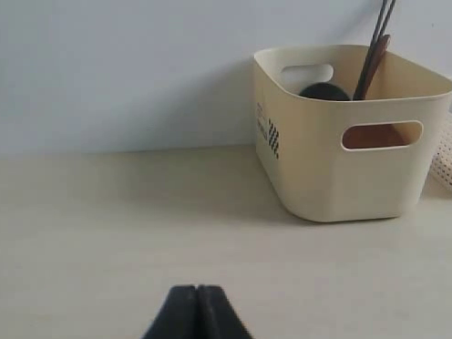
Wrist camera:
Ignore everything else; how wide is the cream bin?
Roughly 23.4 cm
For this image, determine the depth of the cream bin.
Roughly 45.5 cm
